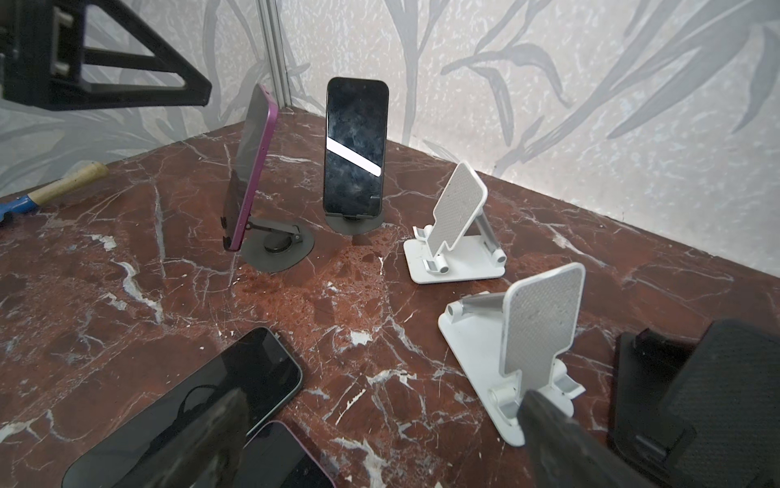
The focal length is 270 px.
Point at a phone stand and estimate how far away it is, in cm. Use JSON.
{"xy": [440, 256], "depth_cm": 29.5}
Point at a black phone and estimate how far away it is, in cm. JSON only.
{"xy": [356, 110], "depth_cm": 31.8}
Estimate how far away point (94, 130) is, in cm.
50.4
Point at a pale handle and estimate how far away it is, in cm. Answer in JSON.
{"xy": [90, 173], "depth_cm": 40.0}
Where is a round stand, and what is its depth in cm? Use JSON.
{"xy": [345, 226], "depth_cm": 37.4}
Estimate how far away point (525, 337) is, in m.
0.180
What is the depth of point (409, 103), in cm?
55.8
